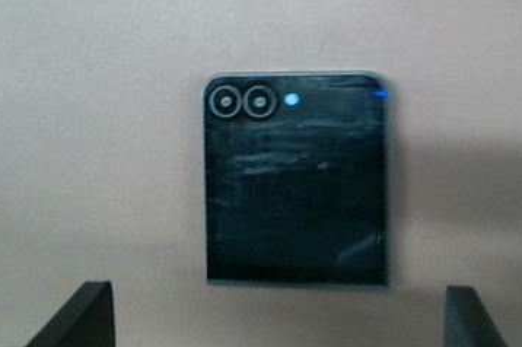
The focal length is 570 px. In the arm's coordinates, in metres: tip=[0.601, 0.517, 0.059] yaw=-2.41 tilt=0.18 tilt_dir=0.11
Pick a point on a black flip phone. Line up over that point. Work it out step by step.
Black flip phone: pixel (293, 139)
Spot straight below the gripper: (313, 245)
Gap right in the picture ~ -0.007 m
Gap up in the picture ~ 0.041 m
Picture right, in the arm's axes = (cos(yaw), sin(yaw)) = (cos(-2.41), sin(-2.41)) = (-0.744, -0.668)
Picture up, in the arm's axes = (-sin(yaw), cos(yaw)) = (0.668, -0.744)
Move = gap right * picture right + gap up * picture up = -0.007 * (-0.744, -0.668) + 0.041 * (0.668, -0.744) = (0.033, -0.026) m
Goal = tip + move = (0.601, 0.517) + (0.033, -0.026) = (0.634, 0.491) m
Length of the move = sqrt(0.033**2 + (-0.026)**2) = 0.042 m
Lined up before the move (within 0.02 m)? 0.042 >= 0.02, so no
